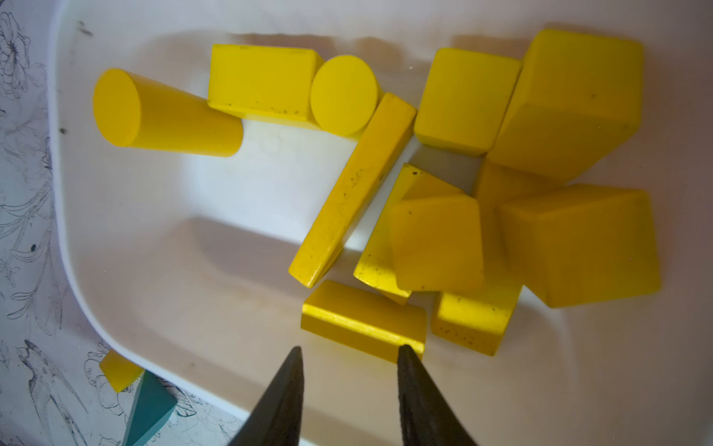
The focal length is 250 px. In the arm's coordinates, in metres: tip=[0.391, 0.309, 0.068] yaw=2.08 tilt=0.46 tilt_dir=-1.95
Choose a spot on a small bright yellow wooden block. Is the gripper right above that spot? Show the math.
Small bright yellow wooden block: pixel (347, 314)
Spot straight below the gripper: (366, 329)
Gap right in the image: about -0.009 m
Gap up in the image: about 0.004 m
Image right, in the arm's axes = (cos(yaw), sin(yaw)) = (cos(2.08), sin(2.08)) = (-0.487, 0.873)
Image up, in the arm's axes = (-sin(yaw), cos(yaw)) = (-0.873, -0.487)
Move = gap right * image right + gap up * image up = -0.009 * (-0.487, 0.873) + 0.004 * (-0.873, -0.487) = (0.001, -0.010) m
New position = tip + move = (0.391, 0.309) + (0.001, -0.010) = (0.392, 0.299) m
Length of the move = sqrt(0.001^2 + (-0.010)^2) = 0.010 m
Lined up (within 0.02 m)? 0.010 < 0.02, so yes
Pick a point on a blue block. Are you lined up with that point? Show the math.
Blue block: pixel (154, 403)
Spot straight below the gripper: (366, 329)
Gap right in the image: about -0.186 m
Gap up in the image: about -0.105 m
Image right, in the arm's axes = (cos(yaw), sin(yaw)) = (cos(2.08), sin(2.08)) = (-0.487, 0.873)
Image up, in the arm's axes = (-sin(yaw), cos(yaw)) = (-0.873, -0.487)
Move = gap right * image right + gap up * image up = -0.186 * (-0.487, 0.873) + (-0.105) * (-0.873, -0.487) = (0.182, -0.111) m
New position = tip + move = (0.391, 0.309) + (0.182, -0.111) = (0.573, 0.198) m
Length of the move = sqrt(0.182^2 + (-0.111)^2) = 0.213 m
Lined up (within 0.02 m)? 0.213 >= 0.02, so no
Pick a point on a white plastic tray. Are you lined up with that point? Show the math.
White plastic tray: pixel (181, 231)
Spot straight below the gripper: (366, 329)
Gap right in the image: about -0.136 m
Gap up in the image: about 0.033 m
Image right, in the arm's axes = (cos(yaw), sin(yaw)) = (cos(2.08), sin(2.08)) = (-0.487, 0.873)
Image up, in the arm's axes = (-sin(yaw), cos(yaw)) = (-0.873, -0.487)
Move = gap right * image right + gap up * image up = -0.136 * (-0.487, 0.873) + 0.033 * (-0.873, -0.487) = (0.037, -0.135) m
New position = tip + move = (0.391, 0.309) + (0.037, -0.135) = (0.428, 0.174) m
Length of the move = sqrt(0.037^2 + (-0.135)^2) = 0.140 m
Lined up (within 0.02 m)? 0.140 >= 0.02, so no
